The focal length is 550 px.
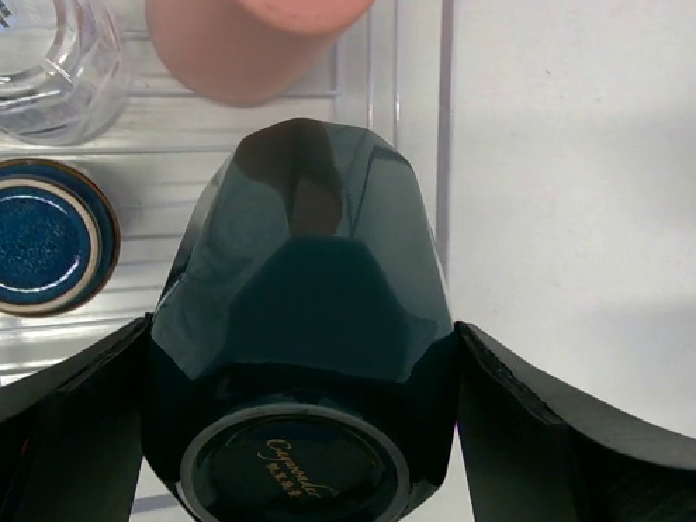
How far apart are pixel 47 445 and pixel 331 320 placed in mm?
53

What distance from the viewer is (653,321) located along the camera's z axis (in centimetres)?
46.0

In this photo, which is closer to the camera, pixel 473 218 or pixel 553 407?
pixel 553 407

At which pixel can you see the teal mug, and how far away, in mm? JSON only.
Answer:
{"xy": [305, 249], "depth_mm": 116}

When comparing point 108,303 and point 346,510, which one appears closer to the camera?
point 346,510

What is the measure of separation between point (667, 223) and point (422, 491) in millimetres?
415

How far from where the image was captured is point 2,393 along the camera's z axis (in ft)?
0.30

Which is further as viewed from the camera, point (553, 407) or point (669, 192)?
point (669, 192)

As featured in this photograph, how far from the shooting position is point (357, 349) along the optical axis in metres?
0.10

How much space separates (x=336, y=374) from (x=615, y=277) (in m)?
0.40

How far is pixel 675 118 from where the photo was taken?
425mm

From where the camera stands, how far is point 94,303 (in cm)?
30.9

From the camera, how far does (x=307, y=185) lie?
0.14 m

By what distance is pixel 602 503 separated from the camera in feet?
0.23

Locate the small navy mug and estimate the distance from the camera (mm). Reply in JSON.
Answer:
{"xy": [23, 235], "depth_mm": 199}

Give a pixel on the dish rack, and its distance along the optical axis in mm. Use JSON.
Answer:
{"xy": [442, 137], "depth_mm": 362}

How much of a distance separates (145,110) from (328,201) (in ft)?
0.68

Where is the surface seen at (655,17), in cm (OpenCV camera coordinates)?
(22.1, -17.5, 40.0)

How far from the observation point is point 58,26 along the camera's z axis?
18.5 centimetres

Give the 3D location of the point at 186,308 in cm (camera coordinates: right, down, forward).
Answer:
(-3.3, 1.0, 11.0)

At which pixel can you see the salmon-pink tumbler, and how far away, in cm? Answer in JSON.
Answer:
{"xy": [260, 3], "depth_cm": 16.6}
